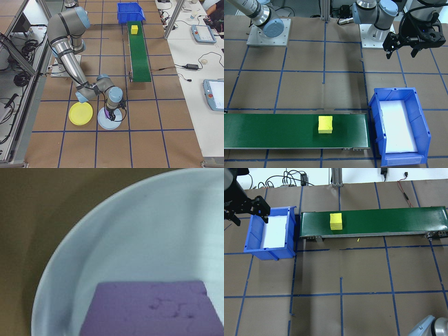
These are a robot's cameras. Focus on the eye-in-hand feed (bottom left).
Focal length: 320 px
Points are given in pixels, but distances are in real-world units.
Query: Straight-line distance, the spot at (x=37, y=318) to the spot at (x=154, y=260)?
Result: 7.2 cm
Query: Tell me the distance from the viewpoint to the spot at (x=98, y=265).
Result: 18.0 cm
Query: Please tell me the depth of the spot at (x=37, y=318) as seen from the camera.
Result: 18.0 cm
Query: Please give distance of the spot at (x=74, y=279) from the spot at (x=127, y=248).
Result: 3.4 cm
Query: Straight-line distance, the spot at (x=98, y=265) to the spot at (x=173, y=185)?
Result: 6.0 cm
